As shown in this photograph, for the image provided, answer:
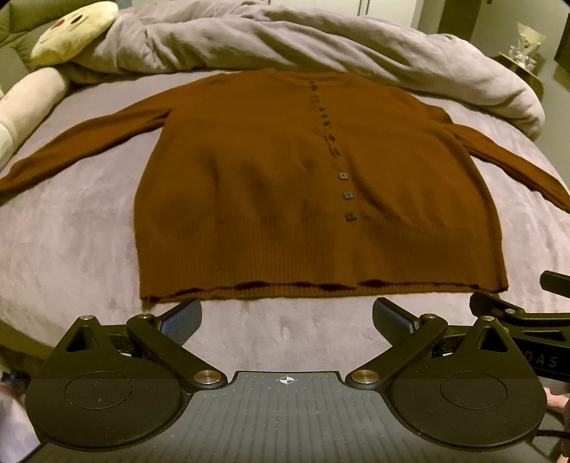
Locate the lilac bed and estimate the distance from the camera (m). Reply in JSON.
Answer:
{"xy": [71, 249], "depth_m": 0.227}

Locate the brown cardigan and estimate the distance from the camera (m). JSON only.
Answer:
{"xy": [278, 199], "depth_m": 0.267}

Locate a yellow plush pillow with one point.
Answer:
[72,32]

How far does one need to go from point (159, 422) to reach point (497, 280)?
34.0 cm

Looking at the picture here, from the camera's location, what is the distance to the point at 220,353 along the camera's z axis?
197 millimetres

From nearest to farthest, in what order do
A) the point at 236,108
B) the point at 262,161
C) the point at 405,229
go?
the point at 405,229 < the point at 262,161 < the point at 236,108

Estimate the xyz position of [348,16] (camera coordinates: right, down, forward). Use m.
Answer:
(0.153, -0.537, 0.474)

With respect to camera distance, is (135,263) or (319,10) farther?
(319,10)

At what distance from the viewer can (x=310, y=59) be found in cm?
50.3

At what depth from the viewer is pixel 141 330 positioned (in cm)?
7.9

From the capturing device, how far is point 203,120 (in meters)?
0.35

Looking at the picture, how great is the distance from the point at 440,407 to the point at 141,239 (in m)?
0.26

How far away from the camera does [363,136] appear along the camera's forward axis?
1.151 ft

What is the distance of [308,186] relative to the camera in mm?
278

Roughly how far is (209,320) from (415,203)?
0.807ft

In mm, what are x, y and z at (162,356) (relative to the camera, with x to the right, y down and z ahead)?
(-37, 36, 67)

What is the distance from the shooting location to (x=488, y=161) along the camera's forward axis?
1.219ft

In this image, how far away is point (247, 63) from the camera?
52.3 centimetres

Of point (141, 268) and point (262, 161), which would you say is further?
point (262, 161)

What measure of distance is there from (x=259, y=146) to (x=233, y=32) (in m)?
0.43

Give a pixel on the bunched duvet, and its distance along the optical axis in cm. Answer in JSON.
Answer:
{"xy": [320, 38], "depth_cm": 49.7}
